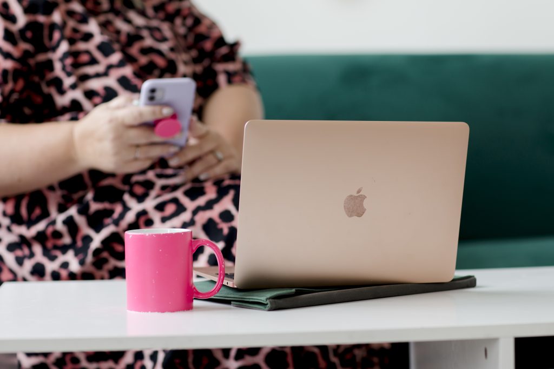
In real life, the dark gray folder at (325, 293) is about 0.35 metres long.
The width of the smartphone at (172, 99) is 0.09 metres.
